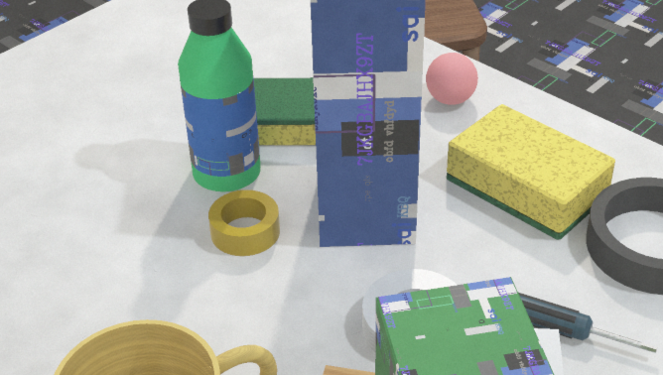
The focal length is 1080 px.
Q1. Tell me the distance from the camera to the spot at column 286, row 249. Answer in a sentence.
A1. Looking through the camera, the spot at column 286, row 249 is about 762 mm away.

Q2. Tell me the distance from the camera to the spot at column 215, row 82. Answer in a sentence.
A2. Looking through the camera, the spot at column 215, row 82 is about 747 mm away.

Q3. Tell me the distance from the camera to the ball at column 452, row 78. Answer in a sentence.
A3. Looking through the camera, the ball at column 452, row 78 is about 860 mm away.

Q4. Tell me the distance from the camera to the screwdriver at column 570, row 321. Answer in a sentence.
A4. Looking through the camera, the screwdriver at column 570, row 321 is about 682 mm away.

